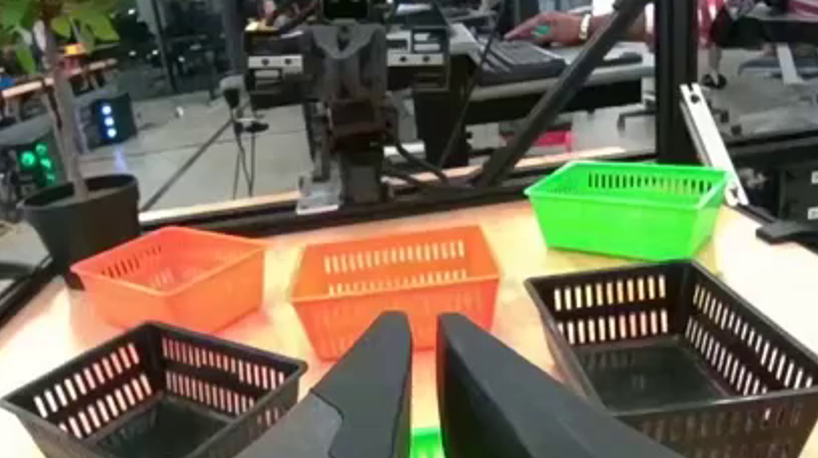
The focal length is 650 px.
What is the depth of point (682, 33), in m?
0.695
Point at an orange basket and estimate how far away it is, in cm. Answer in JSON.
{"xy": [350, 270], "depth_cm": 56.5}
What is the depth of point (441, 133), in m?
1.077
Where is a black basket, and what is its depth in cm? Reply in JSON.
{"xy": [664, 344], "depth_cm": 42.5}
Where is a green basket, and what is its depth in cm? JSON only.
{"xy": [616, 207], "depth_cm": 55.8}
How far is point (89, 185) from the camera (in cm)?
74.1
